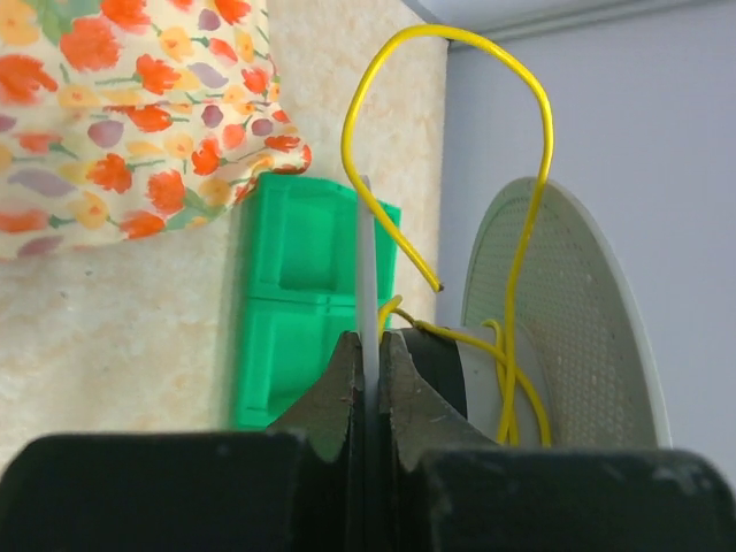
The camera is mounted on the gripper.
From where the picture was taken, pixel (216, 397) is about 0.486 metres away.
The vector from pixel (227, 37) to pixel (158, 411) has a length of 0.338 metres.
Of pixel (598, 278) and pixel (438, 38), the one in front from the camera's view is pixel (598, 278).
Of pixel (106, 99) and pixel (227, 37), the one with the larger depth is pixel (227, 37).
